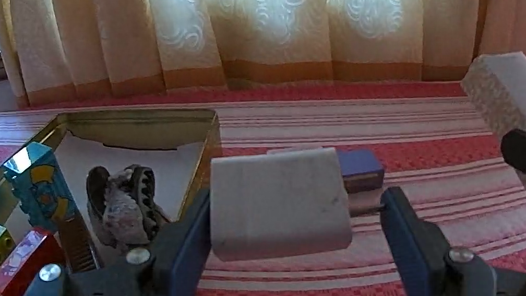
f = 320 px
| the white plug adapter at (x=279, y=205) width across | 4.6 centimeters |
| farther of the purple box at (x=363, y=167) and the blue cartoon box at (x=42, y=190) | The purple box |
